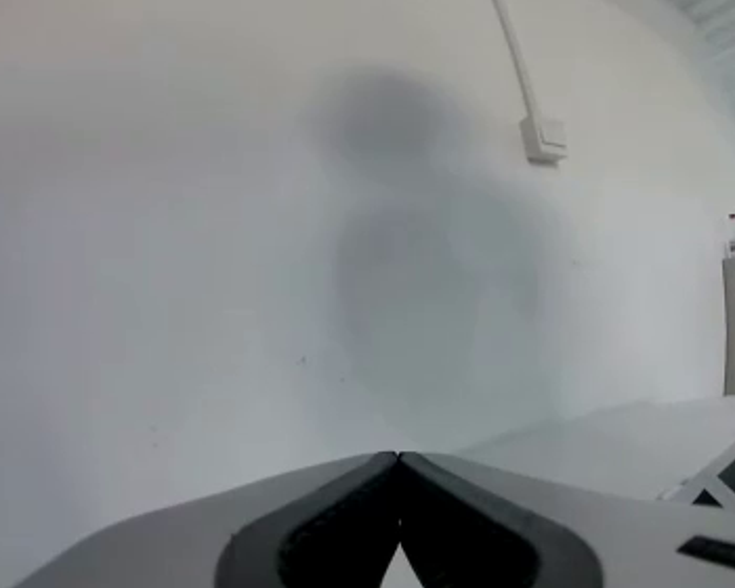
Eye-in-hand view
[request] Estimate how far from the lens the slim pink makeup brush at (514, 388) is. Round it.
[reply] Not visible
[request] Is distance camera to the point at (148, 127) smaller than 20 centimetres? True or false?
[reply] False
